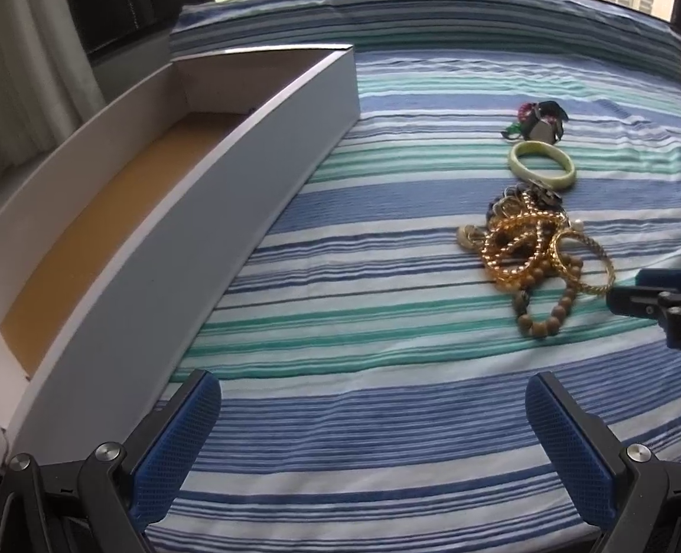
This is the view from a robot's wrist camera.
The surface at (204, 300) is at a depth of 27.1 centimeters.
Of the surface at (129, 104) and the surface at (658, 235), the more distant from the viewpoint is the surface at (129, 104).
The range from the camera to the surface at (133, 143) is 45.0 centimeters.
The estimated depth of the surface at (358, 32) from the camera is 58.2 centimeters.
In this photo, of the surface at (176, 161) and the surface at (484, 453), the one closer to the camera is the surface at (484, 453).
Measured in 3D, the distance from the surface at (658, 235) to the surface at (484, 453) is 28.7 centimeters.
